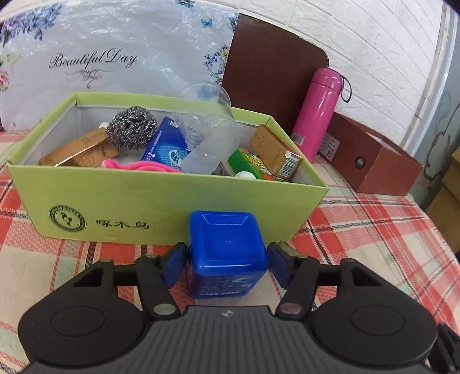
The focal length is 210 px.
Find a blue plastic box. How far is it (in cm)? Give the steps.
Location: (227, 244)
Endpoints: (190, 254), (266, 255)
Size in the image = √((266 - 190)² + (255 - 254)²) = 76 px
True size ≈ 5.1 cm
Depth = focal length · true size / size in the image = 210 · 5.1 / 76 = 14.1 cm
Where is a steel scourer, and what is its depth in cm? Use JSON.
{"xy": [131, 131], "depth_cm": 16.9}
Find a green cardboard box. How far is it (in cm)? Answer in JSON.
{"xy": [172, 207], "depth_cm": 15.7}
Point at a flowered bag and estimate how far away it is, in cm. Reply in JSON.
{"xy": [115, 57], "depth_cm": 26.7}
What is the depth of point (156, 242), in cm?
18.6
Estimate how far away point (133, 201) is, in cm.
14.4
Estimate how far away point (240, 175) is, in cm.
16.2
